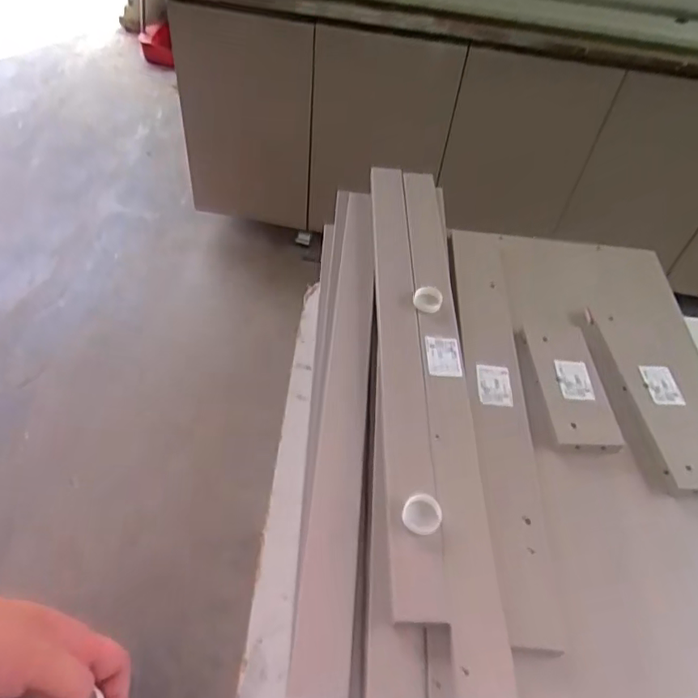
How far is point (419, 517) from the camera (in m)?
0.56
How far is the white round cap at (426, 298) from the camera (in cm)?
75.9
